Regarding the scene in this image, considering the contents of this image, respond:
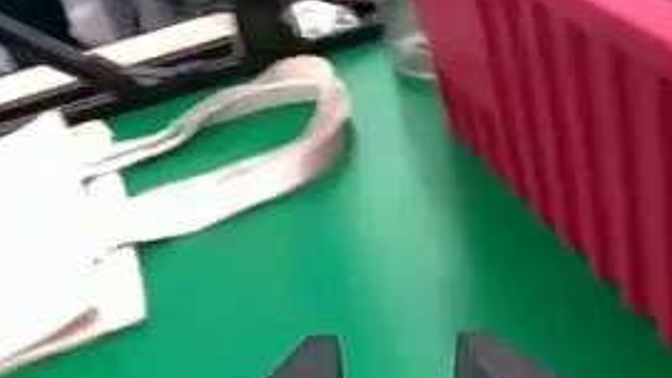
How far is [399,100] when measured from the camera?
68.7 cm

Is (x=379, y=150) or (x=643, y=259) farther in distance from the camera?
(x=379, y=150)

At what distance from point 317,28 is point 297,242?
30.6 centimetres

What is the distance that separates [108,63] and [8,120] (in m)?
0.13

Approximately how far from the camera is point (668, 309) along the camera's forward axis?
1.311 feet

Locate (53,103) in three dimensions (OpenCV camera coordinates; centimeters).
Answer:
(-28.8, -8.7, 82.3)

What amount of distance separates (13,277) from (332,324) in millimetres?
253

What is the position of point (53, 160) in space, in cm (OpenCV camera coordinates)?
(-24.9, -2.5, 70.9)

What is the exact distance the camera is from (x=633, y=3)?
294 millimetres

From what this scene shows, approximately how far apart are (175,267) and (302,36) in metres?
0.31

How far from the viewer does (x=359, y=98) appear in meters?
0.71

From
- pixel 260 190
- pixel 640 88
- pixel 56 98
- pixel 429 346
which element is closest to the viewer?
pixel 640 88

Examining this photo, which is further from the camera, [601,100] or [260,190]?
[260,190]

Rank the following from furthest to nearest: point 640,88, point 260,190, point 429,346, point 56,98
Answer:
point 56,98
point 260,190
point 429,346
point 640,88

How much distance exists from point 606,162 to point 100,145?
48.0cm

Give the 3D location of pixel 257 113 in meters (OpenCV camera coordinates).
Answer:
(-0.070, -0.066, 0.724)

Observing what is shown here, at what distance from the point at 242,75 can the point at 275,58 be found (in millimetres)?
36

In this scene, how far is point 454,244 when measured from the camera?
525 millimetres

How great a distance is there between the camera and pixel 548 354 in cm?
43.6

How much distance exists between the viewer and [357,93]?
2.343 ft

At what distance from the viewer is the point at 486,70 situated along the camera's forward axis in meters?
0.49

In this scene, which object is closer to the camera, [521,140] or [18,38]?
[521,140]

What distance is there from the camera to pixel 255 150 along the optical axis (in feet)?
2.22
